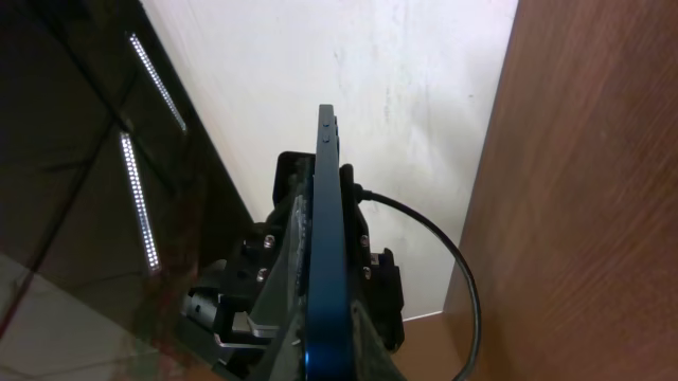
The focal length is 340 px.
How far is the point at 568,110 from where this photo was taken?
333 mm

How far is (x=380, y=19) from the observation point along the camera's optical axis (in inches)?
14.53

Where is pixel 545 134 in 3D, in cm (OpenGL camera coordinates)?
(22.9, 6.0, -37.5)

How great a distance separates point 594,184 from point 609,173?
0.86 inches

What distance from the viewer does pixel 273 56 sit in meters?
0.382

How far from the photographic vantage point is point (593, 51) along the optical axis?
28.9 cm

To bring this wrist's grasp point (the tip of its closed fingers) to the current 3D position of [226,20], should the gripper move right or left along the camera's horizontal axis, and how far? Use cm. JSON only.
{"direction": "left", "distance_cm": 11.2}

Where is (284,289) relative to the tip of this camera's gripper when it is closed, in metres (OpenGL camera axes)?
(-0.023, -0.011, -0.062)

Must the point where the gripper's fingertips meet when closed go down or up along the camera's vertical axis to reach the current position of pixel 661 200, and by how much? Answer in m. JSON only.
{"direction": "up", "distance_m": 0.026}

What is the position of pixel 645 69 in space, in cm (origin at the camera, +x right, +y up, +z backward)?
(22.5, 8.7, -24.8)

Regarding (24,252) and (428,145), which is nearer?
(428,145)

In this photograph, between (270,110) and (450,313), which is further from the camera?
(450,313)

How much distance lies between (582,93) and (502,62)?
0.455ft

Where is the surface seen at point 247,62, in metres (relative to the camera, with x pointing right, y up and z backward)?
(-0.099, 0.141, -0.383)

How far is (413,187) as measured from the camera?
579 mm

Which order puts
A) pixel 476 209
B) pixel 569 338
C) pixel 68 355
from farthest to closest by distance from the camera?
pixel 68 355 → pixel 476 209 → pixel 569 338

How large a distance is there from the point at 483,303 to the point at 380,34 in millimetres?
532

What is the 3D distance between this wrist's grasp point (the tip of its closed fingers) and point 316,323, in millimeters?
22

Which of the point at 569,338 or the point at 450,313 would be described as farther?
the point at 450,313

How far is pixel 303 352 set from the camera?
64 millimetres

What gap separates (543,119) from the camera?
372 millimetres

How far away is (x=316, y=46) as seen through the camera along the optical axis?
381 millimetres

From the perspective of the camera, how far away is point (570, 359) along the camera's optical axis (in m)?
0.405

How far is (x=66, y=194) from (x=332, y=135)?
2.899 feet

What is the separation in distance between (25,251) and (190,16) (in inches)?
35.09

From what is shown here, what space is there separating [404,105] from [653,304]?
31.9 cm

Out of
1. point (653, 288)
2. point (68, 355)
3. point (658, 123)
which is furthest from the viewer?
point (68, 355)
